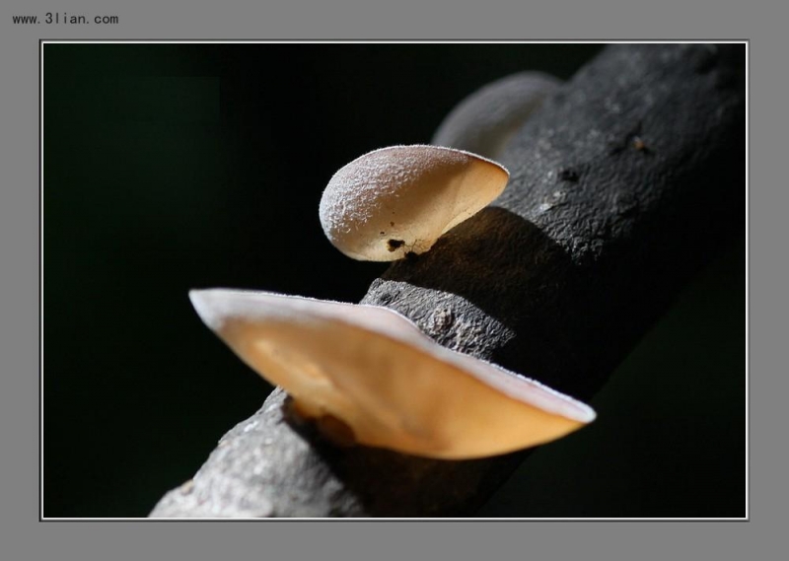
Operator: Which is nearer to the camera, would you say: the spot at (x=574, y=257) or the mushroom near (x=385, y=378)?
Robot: mushroom near (x=385, y=378)
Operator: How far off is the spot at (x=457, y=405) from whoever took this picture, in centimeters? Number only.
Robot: 13.1
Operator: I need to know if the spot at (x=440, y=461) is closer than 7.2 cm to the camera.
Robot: no
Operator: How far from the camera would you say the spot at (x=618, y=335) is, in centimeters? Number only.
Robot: 16.9
